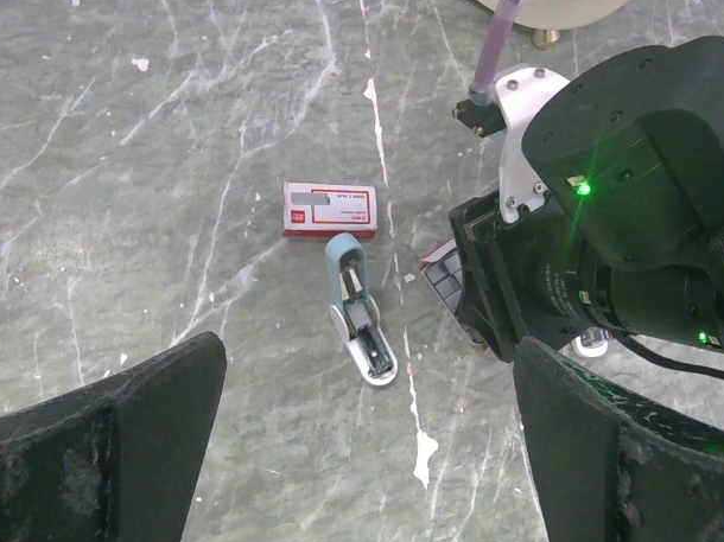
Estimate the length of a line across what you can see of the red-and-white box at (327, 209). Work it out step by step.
Physical size ≈ 6.7 cm
Endpoints: (285, 208), (377, 211)
Apparent size = √((377 - 285)² + (211 - 208)²) = 92 px
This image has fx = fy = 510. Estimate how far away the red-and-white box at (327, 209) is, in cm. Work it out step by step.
Distance from the camera = focal length · physical size / apparent size = 510 · 6.7 / 92 = 37.1 cm
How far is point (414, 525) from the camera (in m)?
0.349
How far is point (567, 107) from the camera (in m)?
0.190
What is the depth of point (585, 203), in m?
0.181
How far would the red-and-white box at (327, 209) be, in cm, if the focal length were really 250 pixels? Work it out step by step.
Distance from the camera = focal length · physical size / apparent size = 250 · 6.7 / 92 = 18.2 cm
